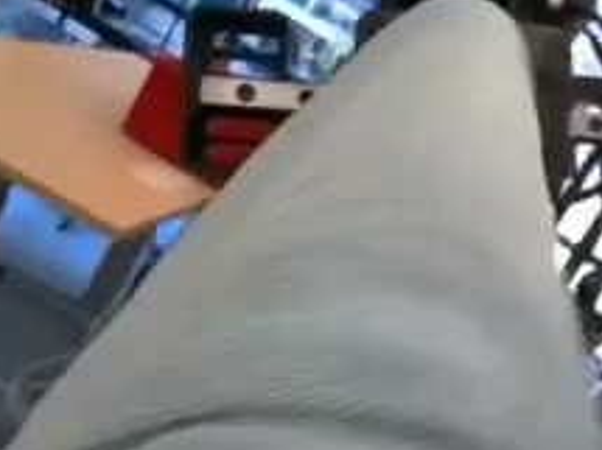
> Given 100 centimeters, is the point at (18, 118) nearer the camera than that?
No
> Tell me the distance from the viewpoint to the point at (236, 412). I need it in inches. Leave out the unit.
3.1
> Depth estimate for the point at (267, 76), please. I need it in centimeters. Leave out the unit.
31.7
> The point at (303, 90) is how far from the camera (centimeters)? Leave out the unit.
32.3
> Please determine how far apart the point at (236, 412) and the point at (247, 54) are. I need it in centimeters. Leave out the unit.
24.8
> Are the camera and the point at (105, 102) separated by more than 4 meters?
No
